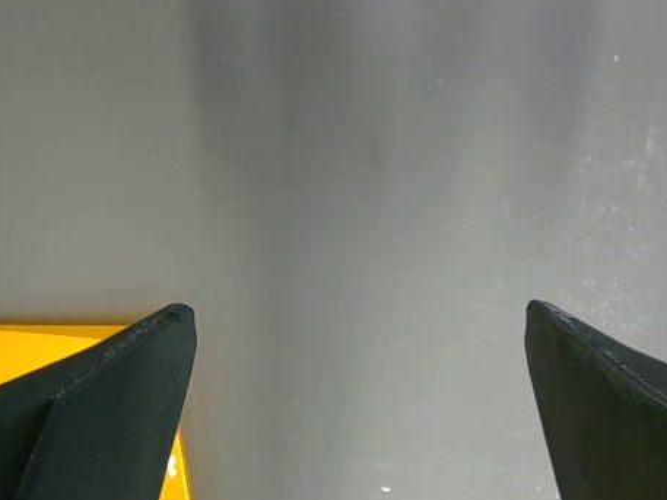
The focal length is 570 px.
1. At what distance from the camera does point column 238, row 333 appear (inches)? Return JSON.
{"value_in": 10.5}
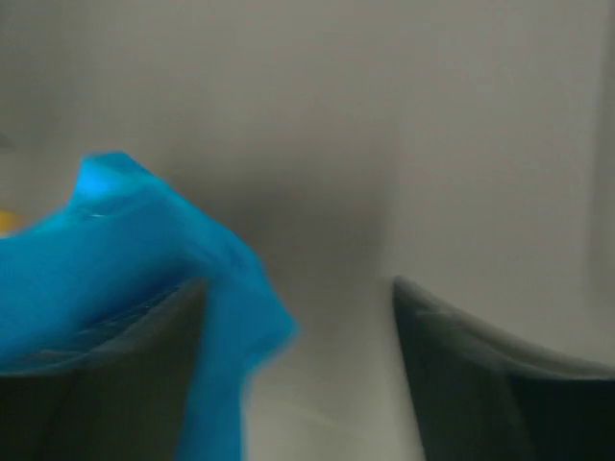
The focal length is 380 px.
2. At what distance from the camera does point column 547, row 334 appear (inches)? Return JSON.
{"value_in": 12.5}
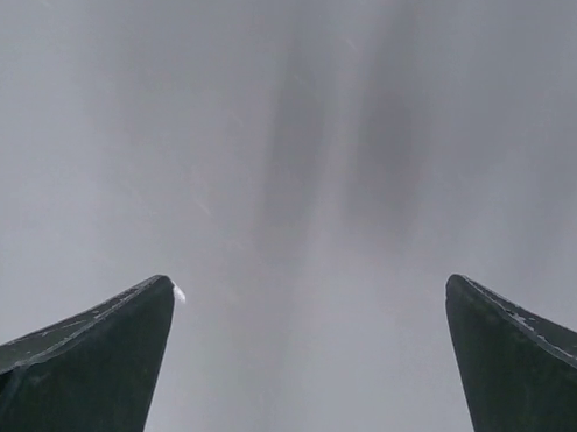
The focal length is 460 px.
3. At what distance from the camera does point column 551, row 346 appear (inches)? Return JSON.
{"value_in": 3.4}
